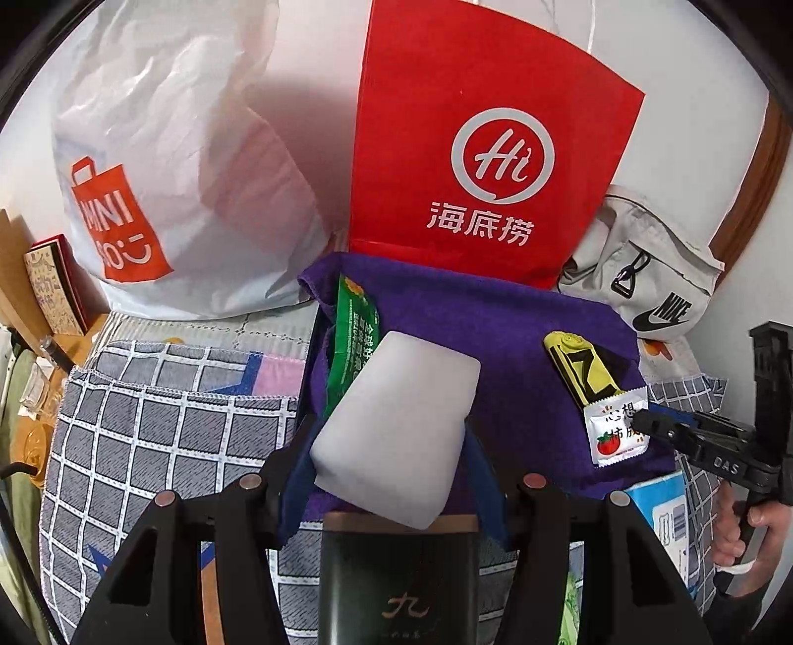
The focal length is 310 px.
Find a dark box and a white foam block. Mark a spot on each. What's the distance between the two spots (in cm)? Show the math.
Dark box: pixel (396, 585), depth ≈ 10.8 cm
White foam block: pixel (396, 426), depth ≈ 10.9 cm
Difference in the image plane ≈ 8.0 cm
Depth difference = 10.9 - 10.8 = 0.1 cm
Distance = √(difference in the image plane² + depth difference²) = √(8.0² + 0.1²) = 8.0 cm
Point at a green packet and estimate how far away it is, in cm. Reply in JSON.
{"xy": [354, 332], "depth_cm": 22.3}
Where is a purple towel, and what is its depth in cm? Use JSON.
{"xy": [495, 337], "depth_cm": 28.2}
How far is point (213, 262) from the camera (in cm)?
17.8
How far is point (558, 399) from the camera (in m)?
0.250
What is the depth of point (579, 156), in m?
0.178
